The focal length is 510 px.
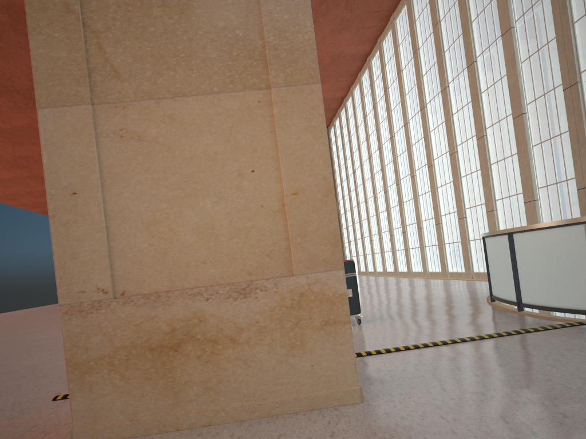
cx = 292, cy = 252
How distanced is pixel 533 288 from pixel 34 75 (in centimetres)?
908

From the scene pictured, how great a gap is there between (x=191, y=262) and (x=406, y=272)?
1323 inches

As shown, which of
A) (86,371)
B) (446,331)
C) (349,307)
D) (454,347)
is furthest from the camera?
(349,307)

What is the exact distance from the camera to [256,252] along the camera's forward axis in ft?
18.0

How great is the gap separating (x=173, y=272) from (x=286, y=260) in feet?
3.99

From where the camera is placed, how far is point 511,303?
1097 centimetres

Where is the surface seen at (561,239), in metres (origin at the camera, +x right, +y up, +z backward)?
(4.70, 0.24, -8.88)

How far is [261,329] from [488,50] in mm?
21660

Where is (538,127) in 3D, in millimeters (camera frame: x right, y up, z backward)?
(9442, 4826, -19454)

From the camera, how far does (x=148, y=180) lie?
540 centimetres

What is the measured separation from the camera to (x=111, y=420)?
5.25 metres

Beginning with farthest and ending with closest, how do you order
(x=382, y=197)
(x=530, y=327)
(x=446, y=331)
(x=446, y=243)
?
(x=382, y=197), (x=446, y=243), (x=446, y=331), (x=530, y=327)

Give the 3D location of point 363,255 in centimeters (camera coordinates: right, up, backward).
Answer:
(701, -25, -5023)

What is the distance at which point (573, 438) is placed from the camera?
3.84 meters

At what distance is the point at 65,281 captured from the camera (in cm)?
526

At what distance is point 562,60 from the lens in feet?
57.4

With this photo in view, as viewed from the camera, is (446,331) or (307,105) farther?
(446,331)

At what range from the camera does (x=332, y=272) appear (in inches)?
217

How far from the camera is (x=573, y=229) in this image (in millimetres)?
8562

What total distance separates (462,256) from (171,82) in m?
24.8

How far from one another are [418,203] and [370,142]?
38.9ft

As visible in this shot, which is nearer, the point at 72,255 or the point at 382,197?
the point at 72,255

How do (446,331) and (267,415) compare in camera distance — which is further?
(446,331)
